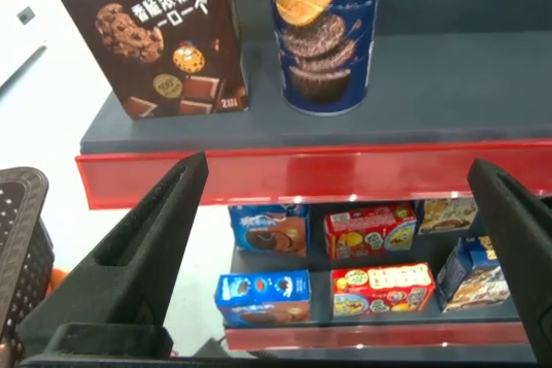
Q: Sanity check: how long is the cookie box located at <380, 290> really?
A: Roughly 14.3 cm at its longest.
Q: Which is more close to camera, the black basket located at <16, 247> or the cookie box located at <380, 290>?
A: The nearer one is the black basket.
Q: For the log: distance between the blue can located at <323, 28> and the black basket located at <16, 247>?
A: 26.2 cm
